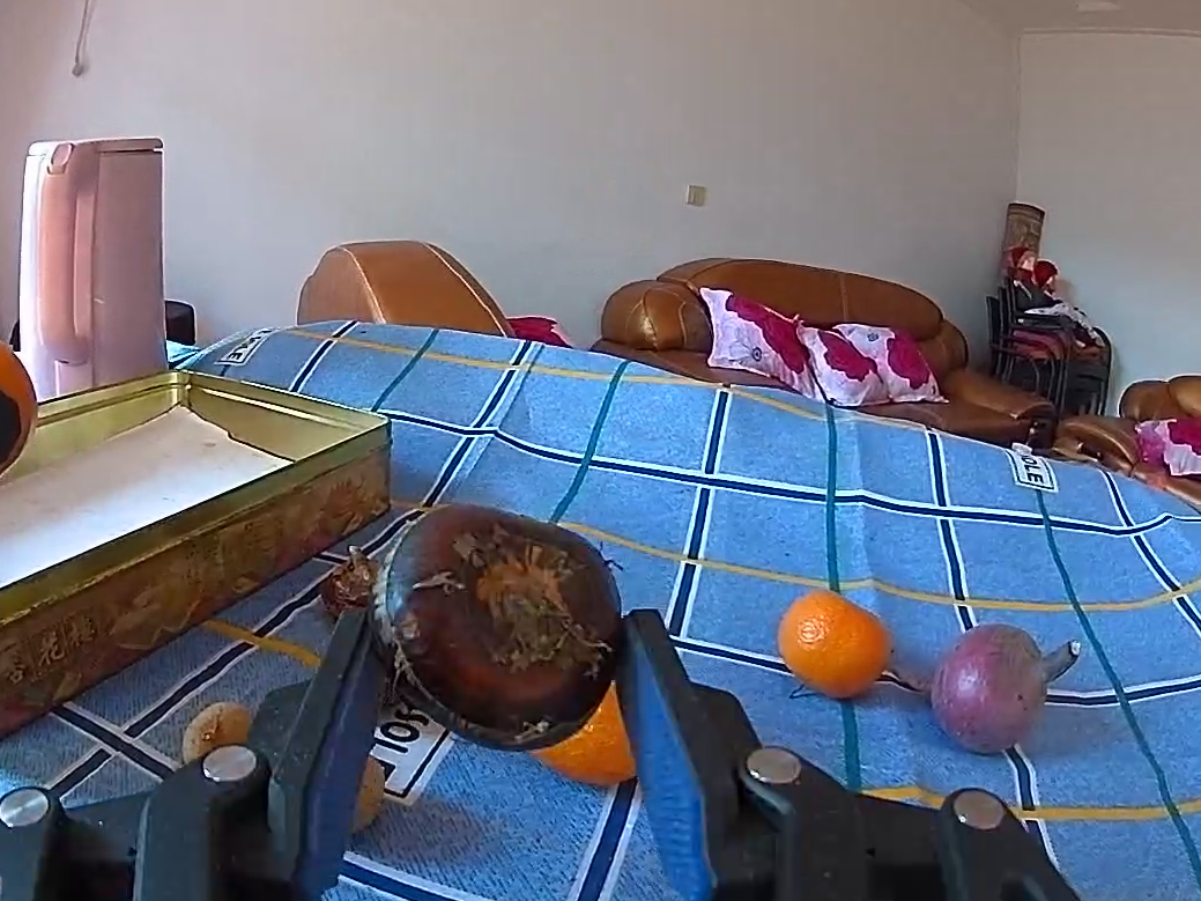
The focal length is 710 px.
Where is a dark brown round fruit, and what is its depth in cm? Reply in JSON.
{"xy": [496, 617], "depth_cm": 10.2}
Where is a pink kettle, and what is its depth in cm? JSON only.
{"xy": [91, 261], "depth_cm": 46.7}
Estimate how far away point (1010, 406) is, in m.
2.650
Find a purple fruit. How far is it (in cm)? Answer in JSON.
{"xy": [991, 685], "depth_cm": 20.0}
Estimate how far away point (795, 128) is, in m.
2.865
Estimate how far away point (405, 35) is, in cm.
230.0
